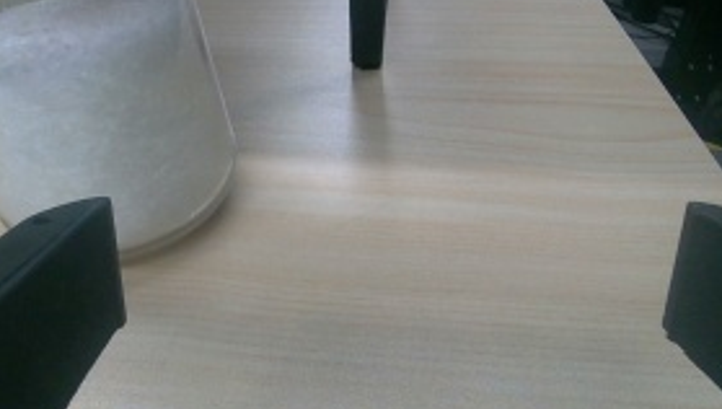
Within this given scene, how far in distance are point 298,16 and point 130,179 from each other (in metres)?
0.144

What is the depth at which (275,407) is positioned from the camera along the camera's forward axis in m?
0.098

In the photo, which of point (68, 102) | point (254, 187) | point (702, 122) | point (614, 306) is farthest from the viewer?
point (702, 122)

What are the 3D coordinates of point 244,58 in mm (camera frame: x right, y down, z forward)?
(-42, -53, 201)

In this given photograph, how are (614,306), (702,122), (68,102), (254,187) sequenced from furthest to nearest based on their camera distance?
(702,122) → (254,187) → (614,306) → (68,102)

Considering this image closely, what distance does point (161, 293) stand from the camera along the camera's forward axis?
117mm

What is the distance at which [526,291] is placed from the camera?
0.389 feet

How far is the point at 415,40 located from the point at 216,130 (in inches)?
4.42

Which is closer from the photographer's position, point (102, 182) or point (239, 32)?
point (102, 182)

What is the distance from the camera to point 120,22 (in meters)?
0.095

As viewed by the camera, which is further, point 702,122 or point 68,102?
point 702,122

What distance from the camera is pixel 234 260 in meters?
0.125

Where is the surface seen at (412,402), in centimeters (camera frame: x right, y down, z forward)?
(0.9, 3.4, 10.0)

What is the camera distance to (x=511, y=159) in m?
0.153

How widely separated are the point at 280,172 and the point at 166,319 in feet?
0.169

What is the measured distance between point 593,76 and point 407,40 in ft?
0.219

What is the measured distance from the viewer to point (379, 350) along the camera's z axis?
4.24 inches

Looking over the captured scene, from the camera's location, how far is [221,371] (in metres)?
0.104

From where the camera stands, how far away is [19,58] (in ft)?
0.295

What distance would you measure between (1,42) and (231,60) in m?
0.115

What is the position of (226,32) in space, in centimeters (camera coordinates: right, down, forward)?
(-5.3, -6.8, 21.8)

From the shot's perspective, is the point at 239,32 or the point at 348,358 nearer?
the point at 348,358

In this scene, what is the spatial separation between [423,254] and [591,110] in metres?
0.083
